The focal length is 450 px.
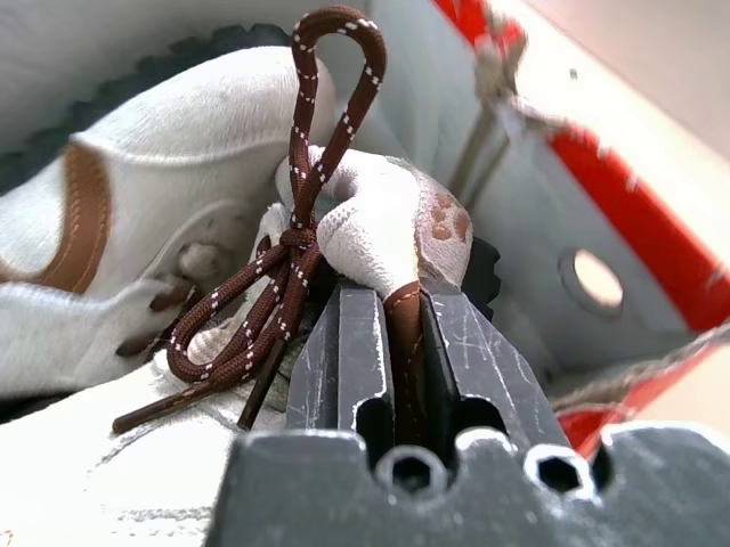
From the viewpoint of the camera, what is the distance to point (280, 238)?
10.7 cm

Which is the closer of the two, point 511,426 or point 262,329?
point 511,426

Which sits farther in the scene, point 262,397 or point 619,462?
point 262,397

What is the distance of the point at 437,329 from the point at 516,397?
0.63 inches

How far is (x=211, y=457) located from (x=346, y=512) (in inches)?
1.95

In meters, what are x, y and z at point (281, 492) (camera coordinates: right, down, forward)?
(-0.008, 0.021, 0.043)

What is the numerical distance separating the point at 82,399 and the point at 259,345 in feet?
0.139

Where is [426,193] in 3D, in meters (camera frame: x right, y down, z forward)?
(0.016, -0.019, 0.109)

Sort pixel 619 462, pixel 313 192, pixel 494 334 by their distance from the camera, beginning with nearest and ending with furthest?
1. pixel 619 462
2. pixel 494 334
3. pixel 313 192

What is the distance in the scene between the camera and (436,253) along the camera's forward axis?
0.336 feet

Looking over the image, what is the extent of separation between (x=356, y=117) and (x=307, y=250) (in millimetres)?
31

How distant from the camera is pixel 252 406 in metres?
0.088

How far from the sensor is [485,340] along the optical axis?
71mm

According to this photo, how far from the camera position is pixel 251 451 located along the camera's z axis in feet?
0.155

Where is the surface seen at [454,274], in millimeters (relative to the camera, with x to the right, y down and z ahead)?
(22, 0, 106)

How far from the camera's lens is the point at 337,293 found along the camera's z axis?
0.280 feet

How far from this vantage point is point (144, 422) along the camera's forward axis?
86 millimetres

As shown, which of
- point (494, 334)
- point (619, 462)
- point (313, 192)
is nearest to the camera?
point (619, 462)

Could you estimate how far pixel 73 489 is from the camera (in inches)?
3.44

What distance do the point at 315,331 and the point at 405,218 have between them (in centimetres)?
3.2

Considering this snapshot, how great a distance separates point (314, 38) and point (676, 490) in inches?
3.43

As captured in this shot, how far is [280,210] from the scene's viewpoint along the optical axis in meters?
0.117
